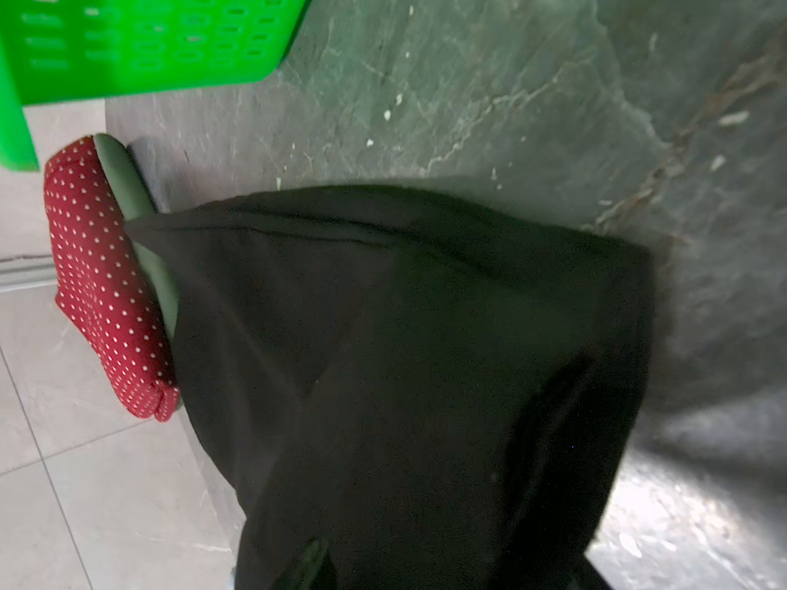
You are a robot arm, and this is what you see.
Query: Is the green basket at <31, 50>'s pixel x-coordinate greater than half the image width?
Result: No.
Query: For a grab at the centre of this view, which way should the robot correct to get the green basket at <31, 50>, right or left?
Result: Left.
